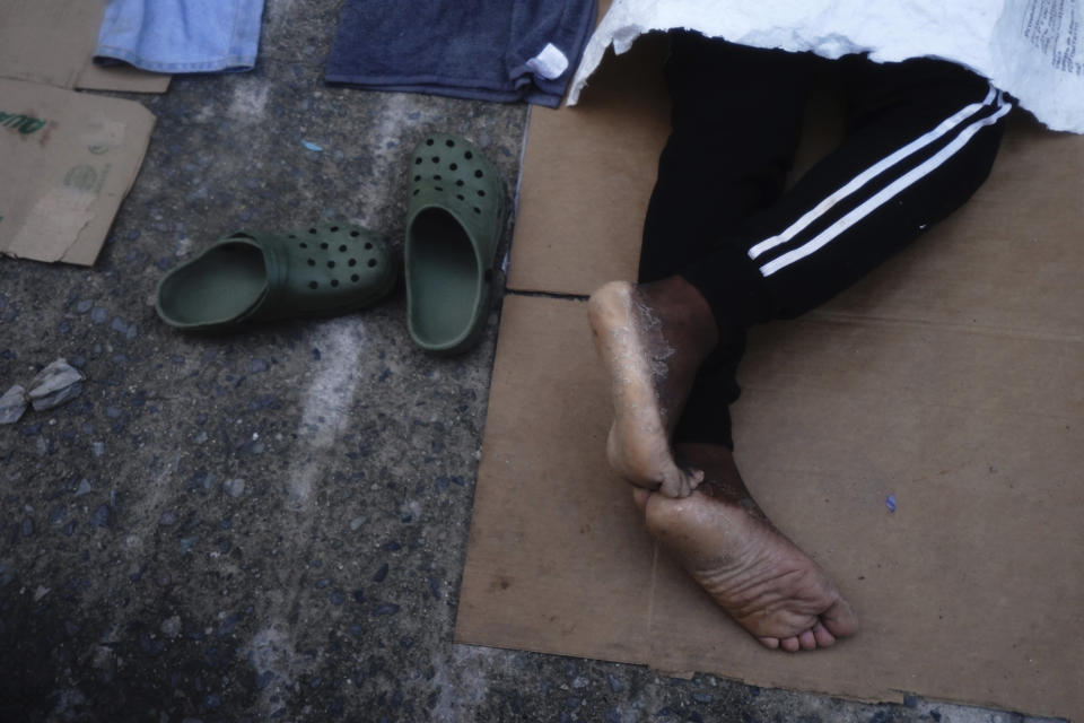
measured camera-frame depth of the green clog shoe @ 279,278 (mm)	1130
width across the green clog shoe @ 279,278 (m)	0.10
